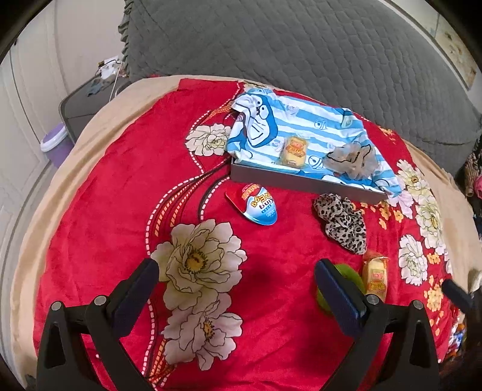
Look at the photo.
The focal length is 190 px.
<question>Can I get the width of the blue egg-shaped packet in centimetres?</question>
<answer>about 6.5 centimetres</answer>
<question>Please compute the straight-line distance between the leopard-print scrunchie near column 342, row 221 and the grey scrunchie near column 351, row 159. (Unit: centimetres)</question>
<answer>about 14.9 centimetres</answer>
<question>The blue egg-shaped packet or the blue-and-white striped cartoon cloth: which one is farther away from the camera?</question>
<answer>the blue-and-white striped cartoon cloth</answer>
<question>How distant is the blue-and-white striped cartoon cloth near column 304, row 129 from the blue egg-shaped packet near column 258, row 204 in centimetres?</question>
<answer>about 26.9 centimetres</answer>
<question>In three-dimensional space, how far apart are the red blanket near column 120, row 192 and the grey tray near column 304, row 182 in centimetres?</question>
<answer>about 28.7 centimetres</answer>
